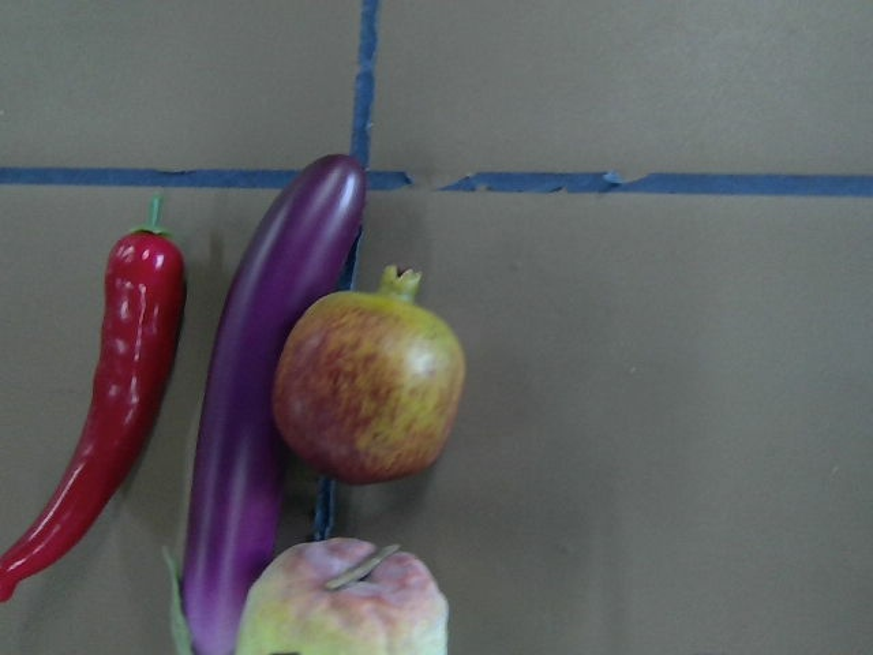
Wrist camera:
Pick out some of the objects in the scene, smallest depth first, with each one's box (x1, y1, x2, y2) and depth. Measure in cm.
- red and yellow pomegranate: [273, 266, 465, 484], 22.2 cm
- pink and yellow apple: [235, 538, 449, 655], 22.4 cm
- purple eggplant: [181, 154, 366, 655], 27.6 cm
- red chili pepper: [0, 198, 186, 602], 28.9 cm

